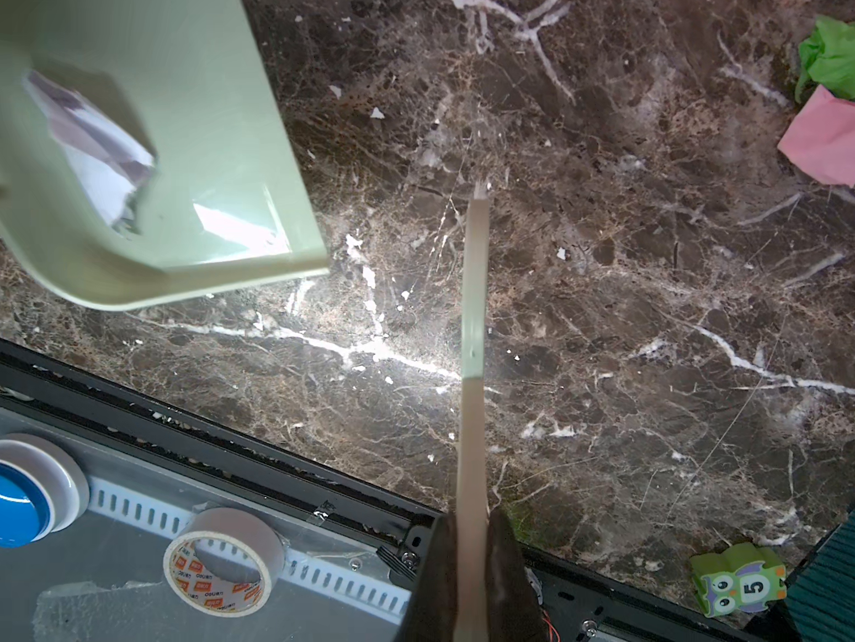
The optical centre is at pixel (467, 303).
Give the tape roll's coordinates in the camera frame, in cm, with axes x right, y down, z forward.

(-19.4, 15.9, 31.0)

